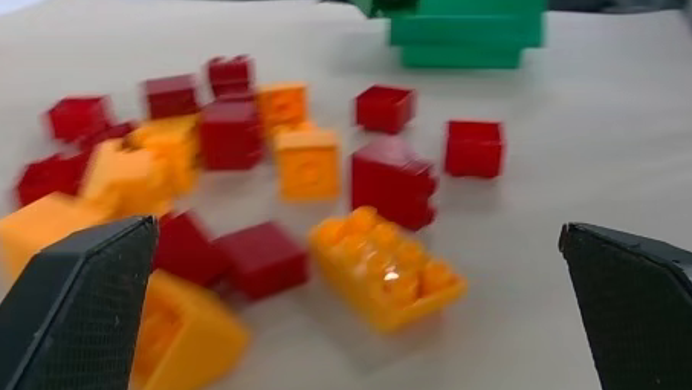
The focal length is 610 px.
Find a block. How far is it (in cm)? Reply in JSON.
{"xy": [384, 273], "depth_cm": 22.5}
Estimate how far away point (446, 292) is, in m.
0.225
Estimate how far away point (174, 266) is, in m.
0.231
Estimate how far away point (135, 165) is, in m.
0.280
